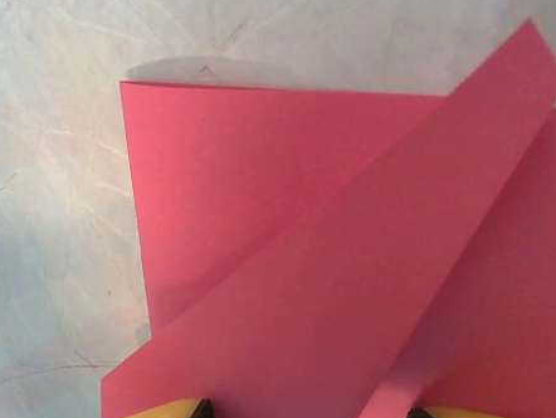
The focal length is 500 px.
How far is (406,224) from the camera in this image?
0.074m

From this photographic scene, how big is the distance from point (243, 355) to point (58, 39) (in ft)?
0.249

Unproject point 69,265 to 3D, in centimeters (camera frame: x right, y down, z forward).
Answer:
(-5.3, 1.5, 13.0)

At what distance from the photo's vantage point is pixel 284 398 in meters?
0.088

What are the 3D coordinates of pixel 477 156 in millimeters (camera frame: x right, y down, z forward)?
(28, -7, 67)

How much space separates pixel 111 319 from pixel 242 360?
5.3 cm

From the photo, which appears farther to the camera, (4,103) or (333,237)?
(4,103)

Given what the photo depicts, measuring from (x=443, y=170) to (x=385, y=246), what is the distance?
14 millimetres

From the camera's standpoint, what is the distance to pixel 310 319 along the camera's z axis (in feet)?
0.272

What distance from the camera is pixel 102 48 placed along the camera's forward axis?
0.102 meters

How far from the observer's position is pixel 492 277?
7.1cm

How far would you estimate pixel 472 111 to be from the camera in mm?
67

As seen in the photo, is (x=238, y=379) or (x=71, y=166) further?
(x=71, y=166)

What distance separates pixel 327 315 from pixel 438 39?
4.5 centimetres

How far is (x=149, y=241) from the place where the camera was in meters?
0.110

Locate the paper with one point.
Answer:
(417,261)

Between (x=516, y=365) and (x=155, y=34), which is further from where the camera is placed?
(x=155, y=34)

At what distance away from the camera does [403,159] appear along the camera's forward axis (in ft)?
0.239
